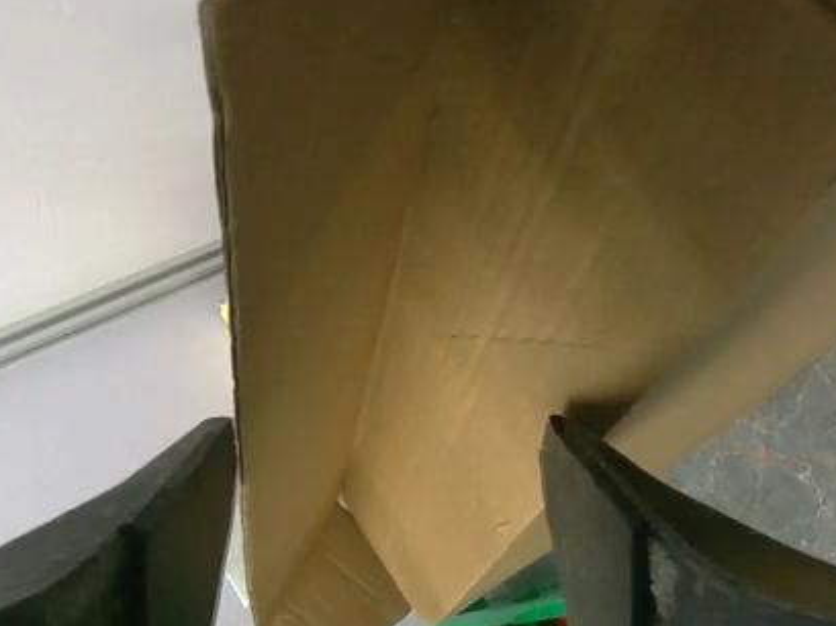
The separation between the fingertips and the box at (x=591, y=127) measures 6.8 centimetres.
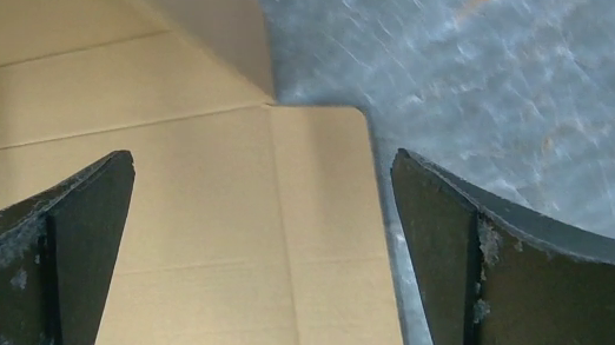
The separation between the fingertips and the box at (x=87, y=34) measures 18.0 centimetres.
